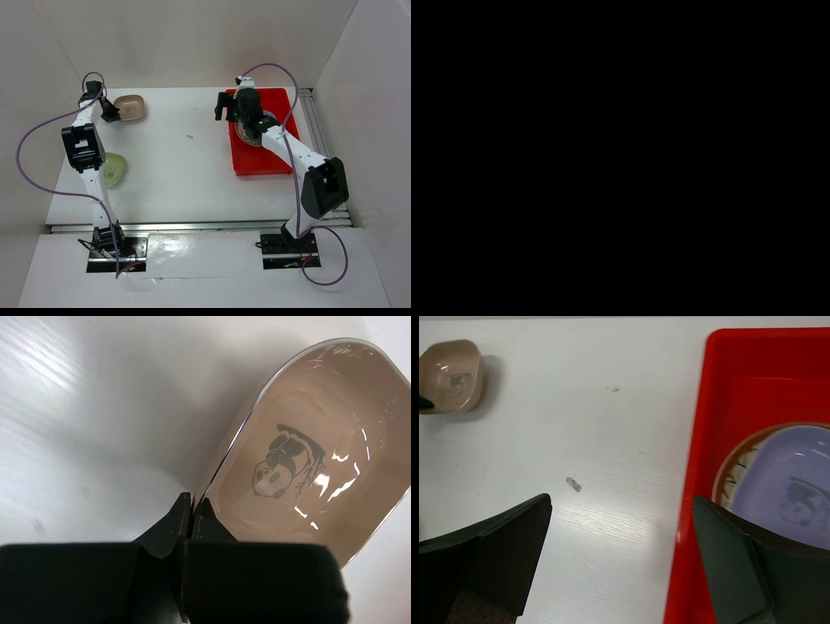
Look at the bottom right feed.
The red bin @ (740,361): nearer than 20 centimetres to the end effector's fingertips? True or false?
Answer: False
